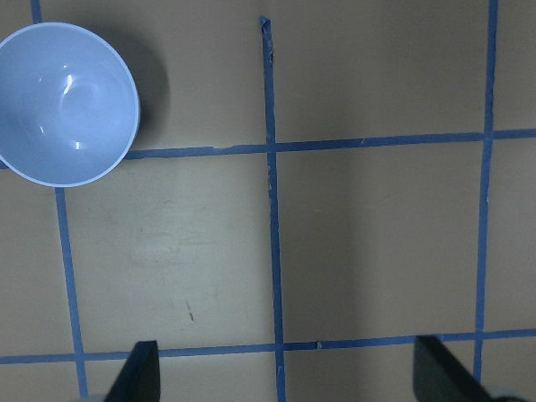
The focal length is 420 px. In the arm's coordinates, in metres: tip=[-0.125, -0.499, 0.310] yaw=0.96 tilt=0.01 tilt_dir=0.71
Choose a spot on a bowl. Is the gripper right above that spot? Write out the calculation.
Bowl: at (59, 107)
Going straight down, the gripper lands at: (260, 216)
Gap right in the image ≈ -0.212 m
Gap up in the image ≈ 0.126 m
Image right, in the arm's axes = (cos(yaw), sin(yaw)) = (cos(0.96), sin(0.96)) = (0.574, 0.819)
Image up, in the arm's axes = (-sin(yaw), cos(yaw)) = (-0.819, 0.574)
Move = gap right × image right + gap up × image up = -0.212 × (0.574, 0.819) + 0.126 × (-0.819, 0.574) = (-0.225, -0.101) m
Target = tip + move = (-0.125, -0.499) + (-0.225, -0.101) = (-0.350, -0.600) m
Distance to move = √((-0.225)² + (-0.101)²) = 0.247 m
Lined up (within 0.02 m)? 0.247 ≥ 0.02, so no
